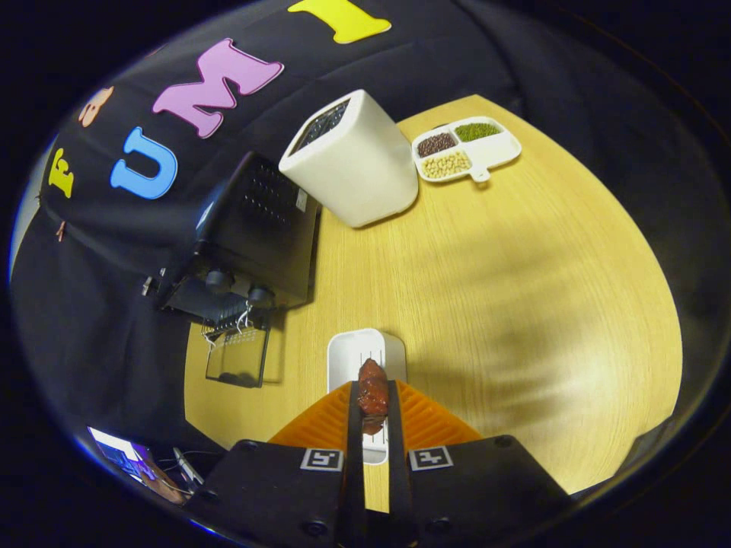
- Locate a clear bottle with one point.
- I don't see a clear bottle.
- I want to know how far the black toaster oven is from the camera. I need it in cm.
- The depth is 29.3cm.
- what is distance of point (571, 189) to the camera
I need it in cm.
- Looks like 19.2cm.
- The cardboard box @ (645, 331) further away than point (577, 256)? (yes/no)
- I can't see the cardboard box here.
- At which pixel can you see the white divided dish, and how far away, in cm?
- (467, 148), 28.8cm
